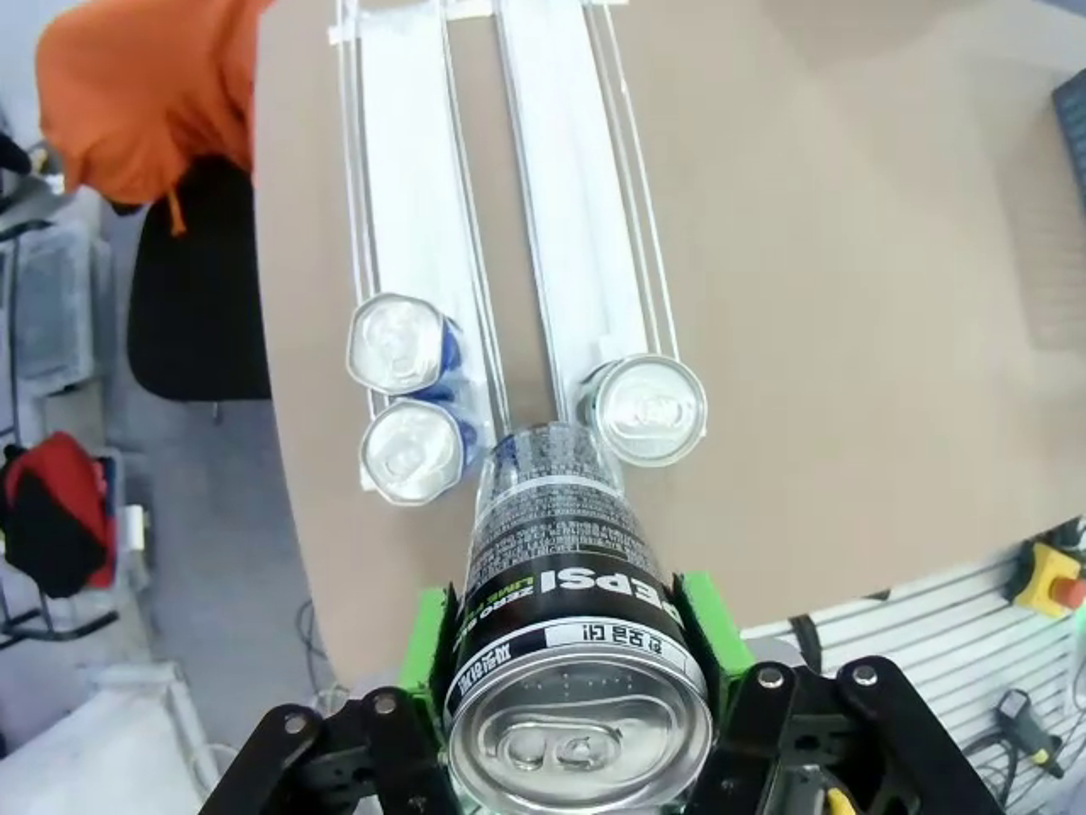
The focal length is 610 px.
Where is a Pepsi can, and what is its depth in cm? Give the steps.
Location: (401, 343)
Opposite edges: (399, 394), (411, 298)
Apparent span = √((411 − 399)² + (394 − 298)²) = 97 px
Real span ≈ 4.7 cm
Depth = focal length × real span / apparent span = 610 × 4.7 / 97 = 29.6 cm
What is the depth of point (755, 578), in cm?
44.7
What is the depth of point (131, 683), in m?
1.310
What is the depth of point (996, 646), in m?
0.612
